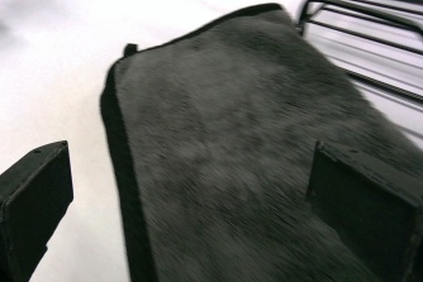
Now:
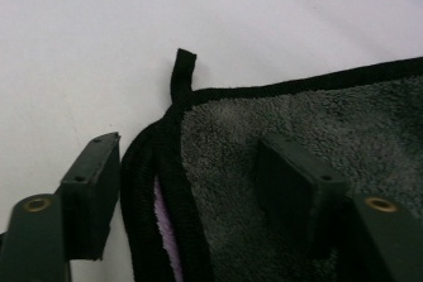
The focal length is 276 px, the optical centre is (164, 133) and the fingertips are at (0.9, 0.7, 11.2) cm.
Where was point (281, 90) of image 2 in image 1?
[168, 43]
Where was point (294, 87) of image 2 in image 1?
[174, 41]
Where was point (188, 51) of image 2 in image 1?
[131, 43]
